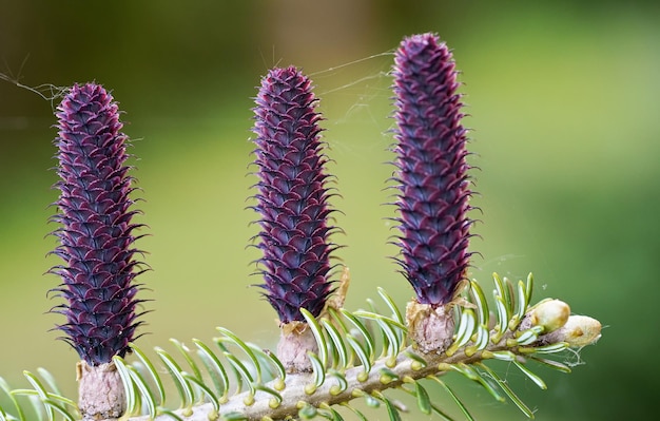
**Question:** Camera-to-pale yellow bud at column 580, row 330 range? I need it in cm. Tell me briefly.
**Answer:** Depth: 16.1 centimeters.

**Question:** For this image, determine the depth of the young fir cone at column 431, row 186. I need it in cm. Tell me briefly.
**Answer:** Approximately 15.2 centimeters.

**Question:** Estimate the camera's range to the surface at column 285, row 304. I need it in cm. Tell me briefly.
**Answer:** Depth: 16.4 centimeters.

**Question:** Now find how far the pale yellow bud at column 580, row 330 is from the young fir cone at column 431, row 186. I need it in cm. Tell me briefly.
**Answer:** It's about 3.7 centimeters.

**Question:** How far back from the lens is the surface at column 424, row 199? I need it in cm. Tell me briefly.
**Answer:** Its depth is about 15.3 centimeters.

